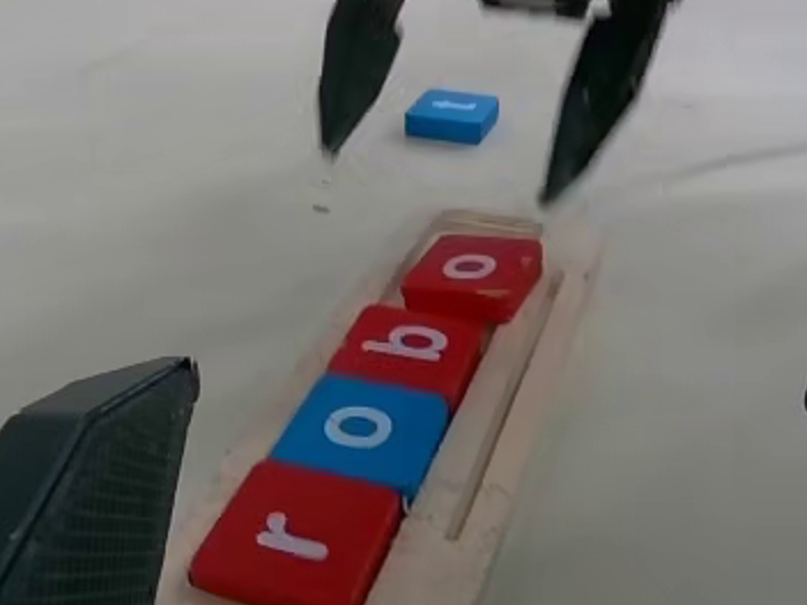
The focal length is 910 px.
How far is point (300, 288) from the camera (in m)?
0.281
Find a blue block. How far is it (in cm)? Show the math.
Location: (366, 431)
Endpoints: (300, 409), (436, 451)
Size in the image = sqrt((436 - 300)**2 + (451 - 409)**2) = 142 px
True size ~ 3.3 cm
Depth = focal length * true size / size in the image = 910 * 3.3 / 142 = 21.1 cm
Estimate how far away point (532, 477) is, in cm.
21.5
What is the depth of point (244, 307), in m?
0.272
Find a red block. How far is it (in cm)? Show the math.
Location: (295, 546)
Endpoints: (219, 517), (380, 564)
Size in the image = sqrt((380 - 219)**2 + (564 - 517)**2) = 168 px
True size ~ 3.4 cm
Depth = focal length * true size / size in the image = 910 * 3.4 / 168 = 18.4 cm
